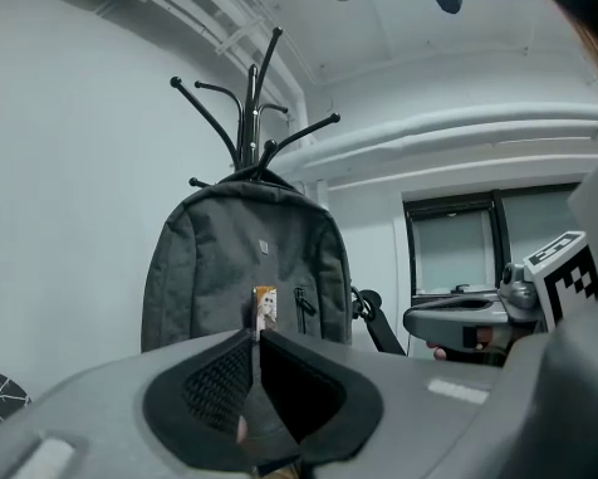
- Check whether the distance from the camera to pixel (290, 118) exceeds 3700 millimeters.
- No
- what depth is pixel (206, 243) at
Roughly is fine.
- 221 millimeters
- Answer this for the image: pixel (390, 259) closer to the camera than pixel (422, 130)?
- No
- From the camera, how far is pixel (408, 120)? Roughly is fine.
- 1028 millimeters
- Estimate the distance that separates pixel (390, 259) and pixel (102, 307). Roughly is fine.
- 1829 millimeters
